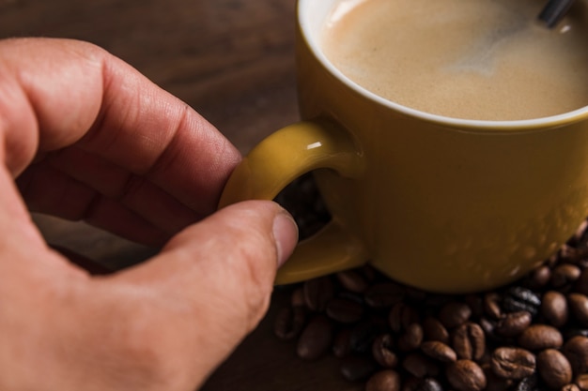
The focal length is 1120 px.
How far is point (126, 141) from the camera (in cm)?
29.1
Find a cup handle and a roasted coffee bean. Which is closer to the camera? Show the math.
Cup handle: pixel (288, 167), depth: about 26.3 cm
Roasted coffee bean: pixel (316, 338), depth: about 30.6 cm
Comparison: 26.3 < 30.6
Closer to the camera: cup handle
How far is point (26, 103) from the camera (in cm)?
24.4
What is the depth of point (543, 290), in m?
0.315
